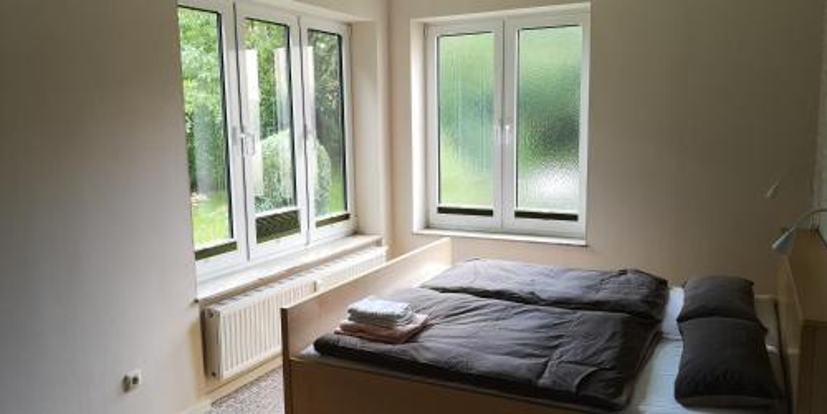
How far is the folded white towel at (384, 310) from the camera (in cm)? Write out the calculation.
Edges: (348, 307), (413, 316)
Actual span ≈ 26.7 cm
Apparent span = sqrt((413 - 348)^2 + (316 - 307)^2) = 66 px
Focal length ≈ 620 px
Distance from the camera = focal length * actual span / apparent span = 620 * 26.7 / 66 = 250.8 cm
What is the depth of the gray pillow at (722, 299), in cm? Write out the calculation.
Edges: (676, 319), (758, 318)
Actual span ≈ 33.5 cm
Apparent span = sqrt((758 - 676)^2 + (319 - 318)^2) = 82 px
Distance from the camera = focal length * actual span / apparent span = 620 * 33.5 / 82 = 253.3 cm
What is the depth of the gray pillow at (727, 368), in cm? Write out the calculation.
Edges: (674, 386), (780, 386)
Actual span ≈ 33.3 cm
Apparent span = 780 - 674 = 106 px
Distance from the camera = focal length * actual span / apparent span = 620 * 33.3 / 106 = 194.8 cm
